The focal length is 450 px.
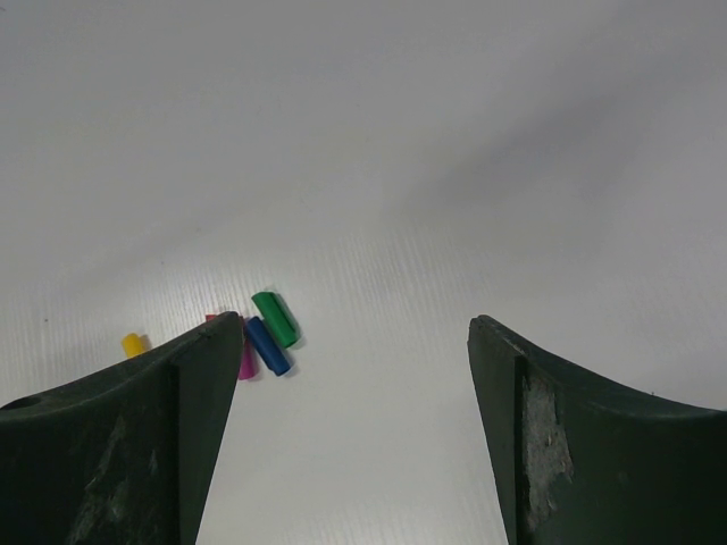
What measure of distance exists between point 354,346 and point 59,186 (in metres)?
0.289

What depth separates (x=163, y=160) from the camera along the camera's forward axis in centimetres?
34.9

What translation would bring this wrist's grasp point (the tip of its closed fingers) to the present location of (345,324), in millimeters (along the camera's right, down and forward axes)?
(-14, 19, 142)

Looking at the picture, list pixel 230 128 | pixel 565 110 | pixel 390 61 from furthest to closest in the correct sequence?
pixel 230 128, pixel 390 61, pixel 565 110

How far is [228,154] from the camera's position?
336mm

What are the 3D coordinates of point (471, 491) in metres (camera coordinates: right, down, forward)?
(0.057, 0.128, 0.255)

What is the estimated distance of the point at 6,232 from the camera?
37.2 centimetres

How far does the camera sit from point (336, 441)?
27.8cm

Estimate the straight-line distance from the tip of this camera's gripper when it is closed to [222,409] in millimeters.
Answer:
51

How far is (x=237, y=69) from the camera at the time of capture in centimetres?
34.9

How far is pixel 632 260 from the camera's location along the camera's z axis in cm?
25.9

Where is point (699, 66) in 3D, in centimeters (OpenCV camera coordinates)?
(20.0, -12.4, 27.1)

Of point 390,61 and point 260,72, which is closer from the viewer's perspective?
point 390,61

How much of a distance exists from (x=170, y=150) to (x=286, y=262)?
0.140 meters

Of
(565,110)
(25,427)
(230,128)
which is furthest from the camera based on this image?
(230,128)

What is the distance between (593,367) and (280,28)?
1.079 feet

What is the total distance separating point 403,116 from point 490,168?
0.071 metres

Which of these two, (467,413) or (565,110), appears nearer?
(467,413)

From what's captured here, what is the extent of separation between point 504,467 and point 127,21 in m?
0.457

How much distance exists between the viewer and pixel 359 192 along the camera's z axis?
307 millimetres

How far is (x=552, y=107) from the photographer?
28.7 cm

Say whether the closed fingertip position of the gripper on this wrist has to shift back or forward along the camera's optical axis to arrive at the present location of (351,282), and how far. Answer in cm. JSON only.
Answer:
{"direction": "forward", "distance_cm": 14.6}

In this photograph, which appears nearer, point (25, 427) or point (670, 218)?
point (25, 427)

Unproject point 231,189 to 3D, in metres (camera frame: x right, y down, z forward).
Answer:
(-0.104, -0.059, 0.330)

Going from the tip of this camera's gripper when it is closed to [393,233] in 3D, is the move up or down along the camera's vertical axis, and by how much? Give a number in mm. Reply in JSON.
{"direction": "up", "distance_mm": 41}

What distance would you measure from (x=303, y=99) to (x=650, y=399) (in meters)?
0.310

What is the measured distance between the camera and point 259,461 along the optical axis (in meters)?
0.286
